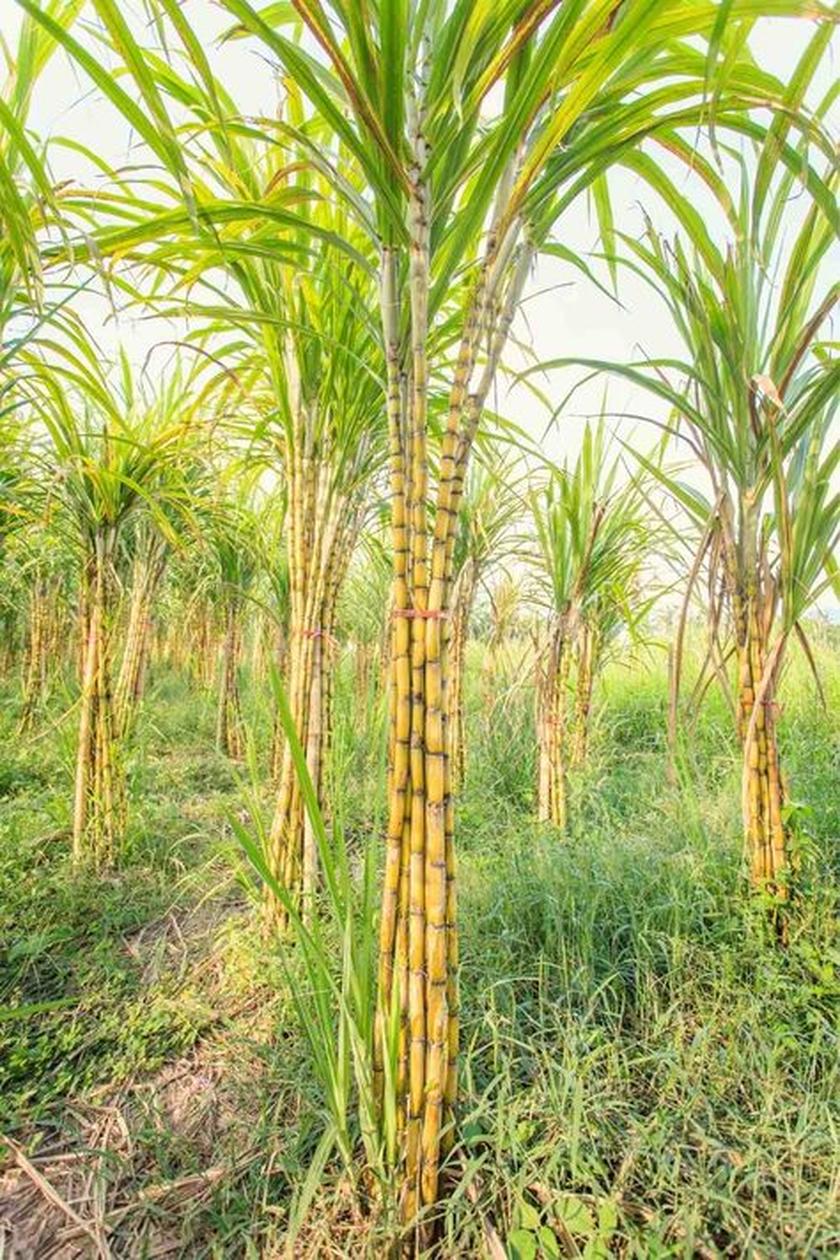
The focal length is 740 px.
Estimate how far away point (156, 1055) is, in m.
2.400
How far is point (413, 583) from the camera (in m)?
1.746
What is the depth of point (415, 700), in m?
1.719
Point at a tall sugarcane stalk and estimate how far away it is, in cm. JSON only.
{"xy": [98, 716], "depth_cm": 358.1}
